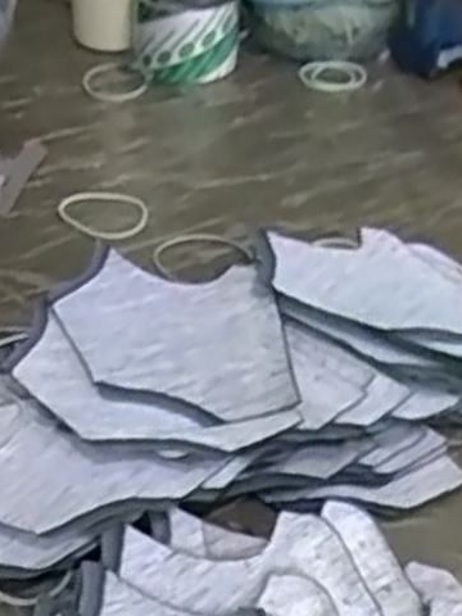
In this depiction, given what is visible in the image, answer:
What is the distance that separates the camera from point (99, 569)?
0.415 meters

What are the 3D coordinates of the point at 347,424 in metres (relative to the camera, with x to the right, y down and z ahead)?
(0.050, 0.050, 0.464)

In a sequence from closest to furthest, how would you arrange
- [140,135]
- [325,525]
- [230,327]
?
[325,525]
[230,327]
[140,135]

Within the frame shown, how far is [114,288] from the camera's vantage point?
0.518 m

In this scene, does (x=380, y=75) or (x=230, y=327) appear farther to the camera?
(x=380, y=75)

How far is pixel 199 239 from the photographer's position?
62.3 cm

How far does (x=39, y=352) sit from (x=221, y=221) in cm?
18.7

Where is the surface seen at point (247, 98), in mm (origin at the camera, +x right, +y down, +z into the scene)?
(12, -155, 757)

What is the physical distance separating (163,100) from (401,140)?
175mm

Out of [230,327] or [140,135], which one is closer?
[230,327]

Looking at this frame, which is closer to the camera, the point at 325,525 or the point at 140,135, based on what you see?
the point at 325,525

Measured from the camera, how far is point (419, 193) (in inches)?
26.37

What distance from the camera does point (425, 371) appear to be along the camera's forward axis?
1.604 feet

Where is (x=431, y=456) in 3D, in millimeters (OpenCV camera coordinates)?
(90, 67, 488)

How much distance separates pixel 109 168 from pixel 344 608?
364mm

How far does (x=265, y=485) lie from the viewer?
18.26 inches

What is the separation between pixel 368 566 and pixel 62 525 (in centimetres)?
12.5

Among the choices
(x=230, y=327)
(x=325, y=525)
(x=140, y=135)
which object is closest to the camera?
(x=325, y=525)

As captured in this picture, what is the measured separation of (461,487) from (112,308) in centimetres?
18.1

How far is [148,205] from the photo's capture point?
2.104ft

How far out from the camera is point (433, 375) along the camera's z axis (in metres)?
0.490

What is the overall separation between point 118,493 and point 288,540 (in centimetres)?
7.2

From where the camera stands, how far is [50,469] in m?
0.449
